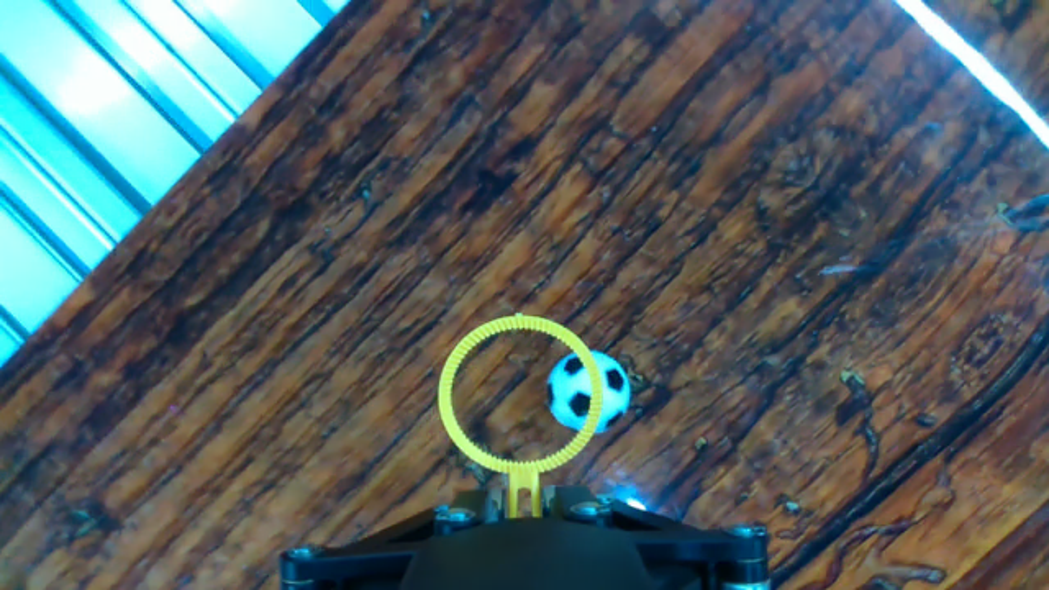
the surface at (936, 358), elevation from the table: 0 cm
